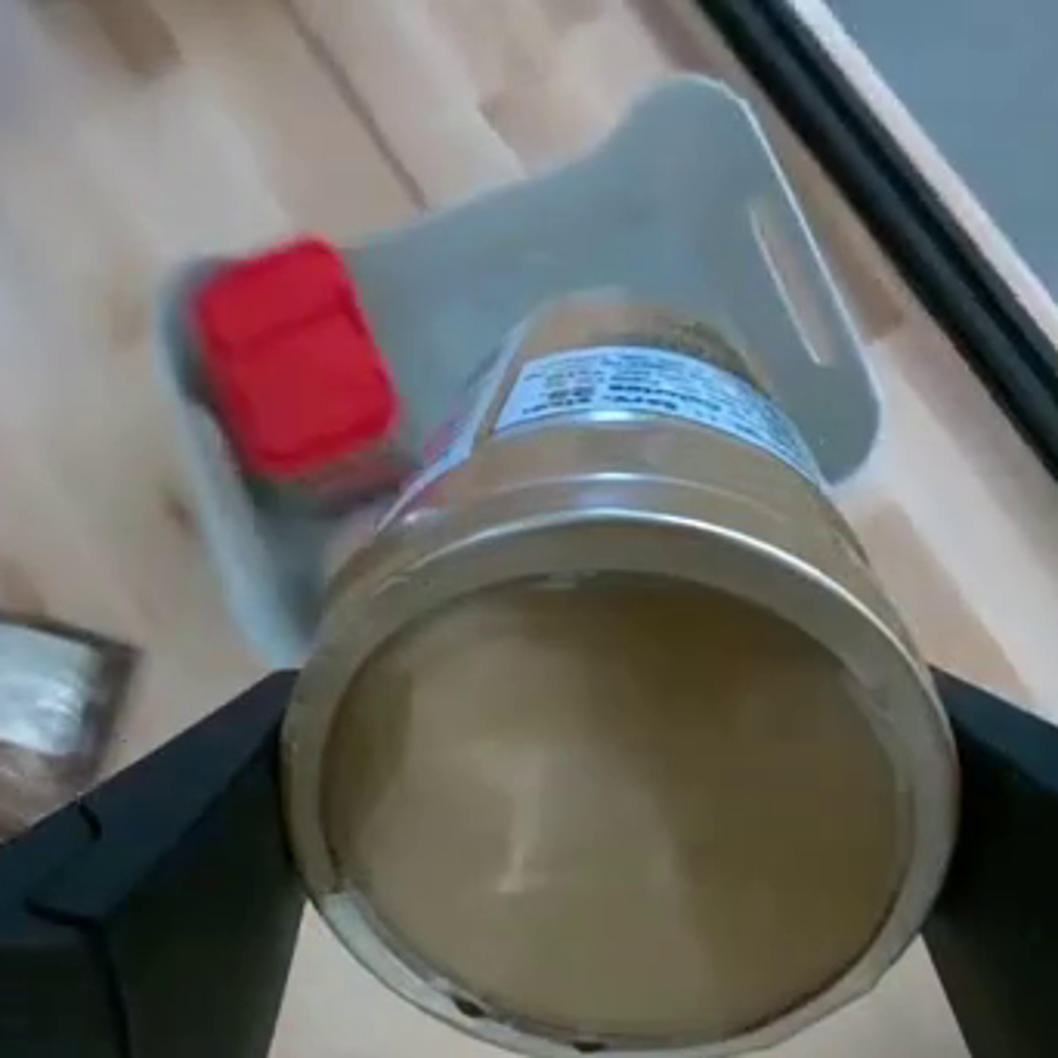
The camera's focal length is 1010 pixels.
Q: In the real world, how wide is the red lid (mm)? Digits only.
A: 48
Q: Estimate the distance from the camera to the red lid. In mm, please. Digits only.
A: 293
